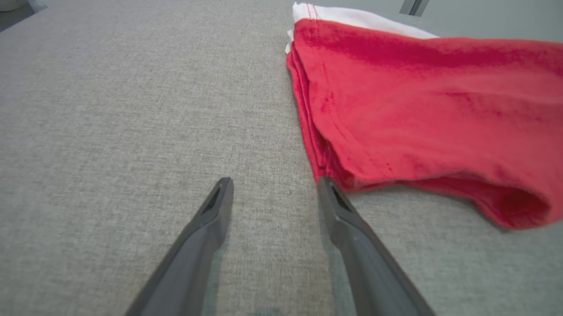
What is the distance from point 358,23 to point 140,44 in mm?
172

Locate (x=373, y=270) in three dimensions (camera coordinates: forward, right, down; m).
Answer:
(0.062, 0.027, 0.030)

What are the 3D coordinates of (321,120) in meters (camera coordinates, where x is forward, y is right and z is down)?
(0.119, 0.023, -0.027)

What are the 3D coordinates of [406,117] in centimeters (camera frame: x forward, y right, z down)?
(12.4, 7.3, -3.0)

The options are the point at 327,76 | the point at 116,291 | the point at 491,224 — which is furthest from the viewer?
the point at 327,76

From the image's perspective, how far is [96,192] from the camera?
97 millimetres

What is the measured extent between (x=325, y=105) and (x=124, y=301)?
5.18 inches

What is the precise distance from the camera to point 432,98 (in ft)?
0.423

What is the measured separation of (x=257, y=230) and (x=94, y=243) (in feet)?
0.221

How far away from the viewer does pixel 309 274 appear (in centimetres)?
8.7

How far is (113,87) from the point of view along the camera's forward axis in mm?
136

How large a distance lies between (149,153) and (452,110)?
175 millimetres

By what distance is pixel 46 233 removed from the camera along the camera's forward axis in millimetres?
86

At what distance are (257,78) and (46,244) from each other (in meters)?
0.141

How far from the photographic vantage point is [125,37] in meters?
0.175

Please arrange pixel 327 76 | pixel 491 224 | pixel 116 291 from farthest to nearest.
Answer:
1. pixel 327 76
2. pixel 491 224
3. pixel 116 291

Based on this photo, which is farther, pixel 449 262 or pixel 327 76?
pixel 327 76

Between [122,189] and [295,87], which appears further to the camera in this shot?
[295,87]

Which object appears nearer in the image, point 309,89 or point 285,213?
point 285,213

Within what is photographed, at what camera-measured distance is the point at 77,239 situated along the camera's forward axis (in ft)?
0.283

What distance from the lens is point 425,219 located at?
0.102m

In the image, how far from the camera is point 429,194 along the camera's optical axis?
109 millimetres

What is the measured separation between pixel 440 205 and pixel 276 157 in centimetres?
8.7
